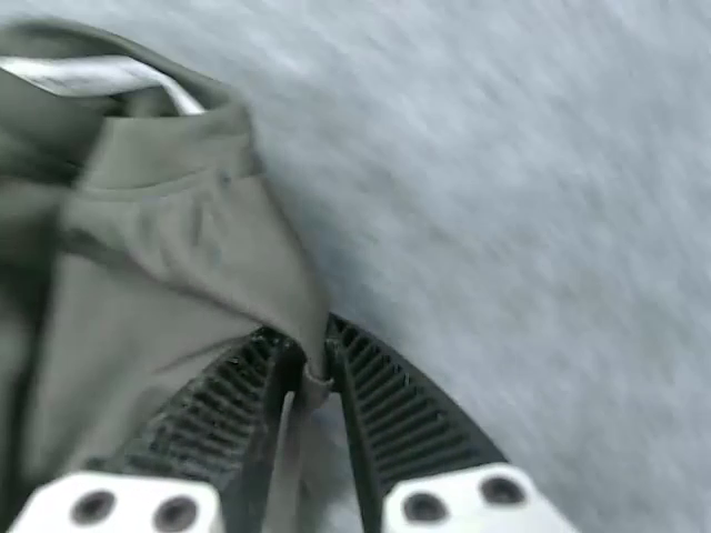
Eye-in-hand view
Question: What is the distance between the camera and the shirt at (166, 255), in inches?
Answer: 5.5 inches

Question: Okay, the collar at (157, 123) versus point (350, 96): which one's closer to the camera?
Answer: the collar at (157, 123)

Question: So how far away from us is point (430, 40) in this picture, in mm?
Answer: 183 millimetres

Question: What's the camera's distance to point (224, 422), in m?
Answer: 0.092 metres

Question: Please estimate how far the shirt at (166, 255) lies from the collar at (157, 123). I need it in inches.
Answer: 1.4 inches

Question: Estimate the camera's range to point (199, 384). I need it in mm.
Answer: 101 millimetres

